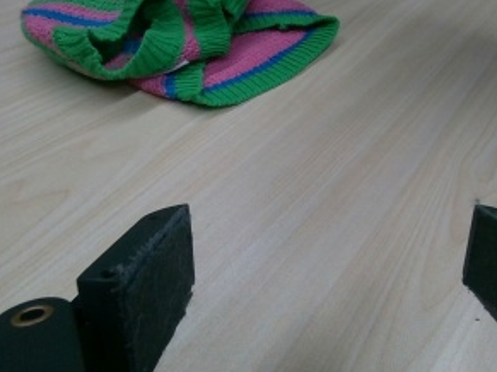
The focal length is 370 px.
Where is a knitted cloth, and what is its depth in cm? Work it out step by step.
Location: (205, 52)
Edges: (46, 52), (321, 52)
Apparent size = 321 - 46 = 275 px
Actual size ~ 17.8 cm
Depth = focal length * actual size / apparent size = 370 * 17.8 / 275 = 23.9 cm
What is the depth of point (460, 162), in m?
0.22
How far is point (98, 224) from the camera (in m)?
0.17
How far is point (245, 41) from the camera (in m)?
0.28
